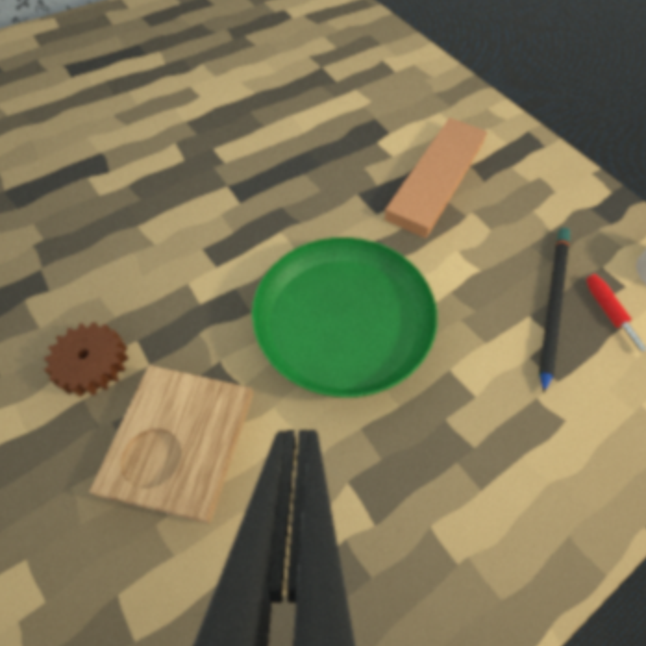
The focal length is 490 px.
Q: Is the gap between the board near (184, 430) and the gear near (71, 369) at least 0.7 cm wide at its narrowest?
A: Yes.
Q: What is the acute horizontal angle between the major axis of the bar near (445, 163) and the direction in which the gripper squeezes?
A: Roughly 60 deg.
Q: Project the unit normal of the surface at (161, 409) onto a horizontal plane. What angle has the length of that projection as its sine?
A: Roughly 0 deg.
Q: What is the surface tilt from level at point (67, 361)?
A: Roughly 1 deg.
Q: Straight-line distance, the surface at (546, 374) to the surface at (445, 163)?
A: Roughly 15.3 cm.
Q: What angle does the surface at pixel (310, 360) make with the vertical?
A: Roughly 90 deg.
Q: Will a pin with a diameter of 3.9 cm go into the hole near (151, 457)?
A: No.
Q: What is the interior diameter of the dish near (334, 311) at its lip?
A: Roughly 9.5 cm.
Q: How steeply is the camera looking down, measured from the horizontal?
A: Roughly 60 deg.
